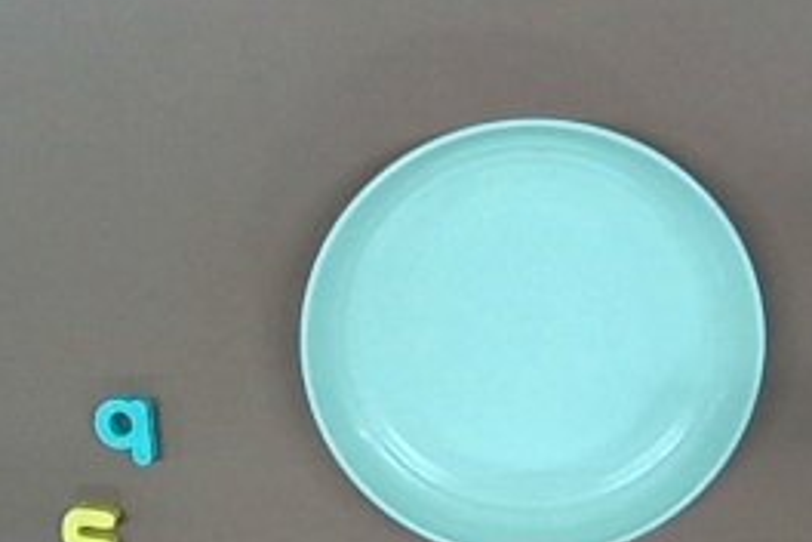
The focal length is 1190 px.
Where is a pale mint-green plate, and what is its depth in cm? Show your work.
Pixel: (536, 312)
Edges: (302, 340), (764, 340)
Span in the image = 764 - 302 = 462 px
Actual span: about 19.7 cm
Depth = focal length * actual span / span in the image = 1190 * 19.7 / 462 = 50.7 cm
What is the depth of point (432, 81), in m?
0.500
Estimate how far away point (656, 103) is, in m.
0.503
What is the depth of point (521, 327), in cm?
52.8
